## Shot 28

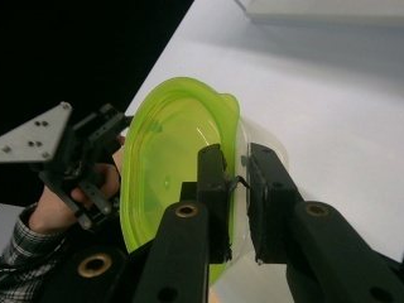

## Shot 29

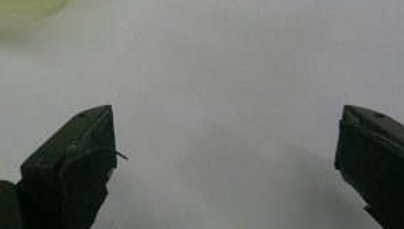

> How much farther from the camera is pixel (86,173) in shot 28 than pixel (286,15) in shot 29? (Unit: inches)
5.3
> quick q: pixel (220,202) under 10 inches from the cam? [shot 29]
Yes
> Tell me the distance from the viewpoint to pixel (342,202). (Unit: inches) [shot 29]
4.6
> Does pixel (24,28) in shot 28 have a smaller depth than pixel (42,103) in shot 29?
No
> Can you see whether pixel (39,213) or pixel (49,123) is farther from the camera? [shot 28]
pixel (39,213)
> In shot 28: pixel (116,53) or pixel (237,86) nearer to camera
pixel (237,86)
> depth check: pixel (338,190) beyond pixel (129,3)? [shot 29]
No
